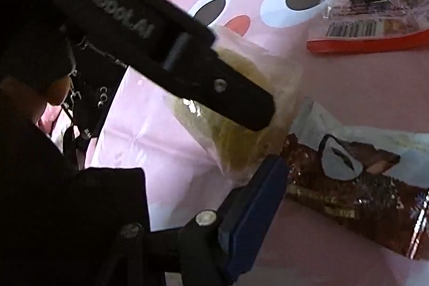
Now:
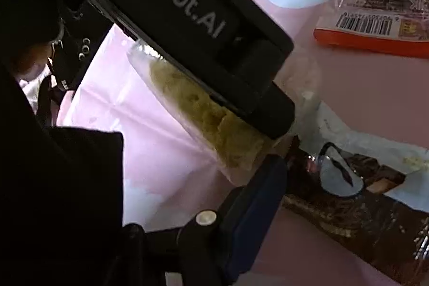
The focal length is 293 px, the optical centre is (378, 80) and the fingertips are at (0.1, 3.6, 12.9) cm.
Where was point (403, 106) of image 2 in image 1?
[392, 96]
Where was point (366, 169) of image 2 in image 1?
[364, 153]
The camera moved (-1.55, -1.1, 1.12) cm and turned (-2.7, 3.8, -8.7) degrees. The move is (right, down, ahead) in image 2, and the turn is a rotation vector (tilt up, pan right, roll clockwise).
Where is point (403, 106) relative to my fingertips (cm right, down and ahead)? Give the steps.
Same point in image 1: (392, 96)
Lens distortion: small
With the camera's turn undone = (392, 96) rotated by (2.7, -3.8, 8.7) degrees = (371, 83)
Disparity in x = 371 − 403 = -32 px
Pixels from centre = 371 − 378 = -7 px
Depth = (focal length × move right − pixels from centre × move ahead) / disparity = (293 × (-1.55) − (-7) × 1.12) / (-32) = (-454.15 − (-7.84)) / (-32) = -446.31 / (-32) = 13.9 cm
Right of the camera = (x − centre x) × depth / focal length = (403 − 378) × 13.9 / 293 = 1.2 cm
Down from the camera = (y − centre y) × depth / focal length = (106 − 80) × 13.9 / 293 = 1.2 cm
Offset = (right, down, depth) − fingertips = (1.2, 1.2, 13.9) − (0.1, 3.6, 12.9) = (1.1, -2.4, 1.0) cm
Between the fingers? no
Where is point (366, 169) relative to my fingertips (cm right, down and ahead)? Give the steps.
Same point in image 1: (364, 153)
Lens distortion: small
With the camera's turn undone = (364, 153) rotated by (2.7, -3.8, 8.7) degrees = (335, 135)
Disparity in y = 135 − 169 = -34 px
Pixels from centre = 135 − 80 = 55 px
Depth = (focal length × move down − pixels from centre × move ahead) / disparity = (293 × (-1.1) − 55 × 1.12) / (-34) = (-322.3 − 61.6) / (-34) = -383.9 / (-34) = 11.3 cm
Right of the camera = (x − centre x) × depth / focal length = (366 − 378) × 11.3 / 293 = -0.5 cm
Down from the camera = (y − centre y) × depth / focal length = (169 − 80) × 11.3 / 293 = 3.4 cm
Offset = (right, down, depth) − fingertips = (-0.5, 3.4, 11.3) − (0.1, 3.6, 12.9) = (-0.6, -0.2, -1.6) cm
Between the fingers? yes
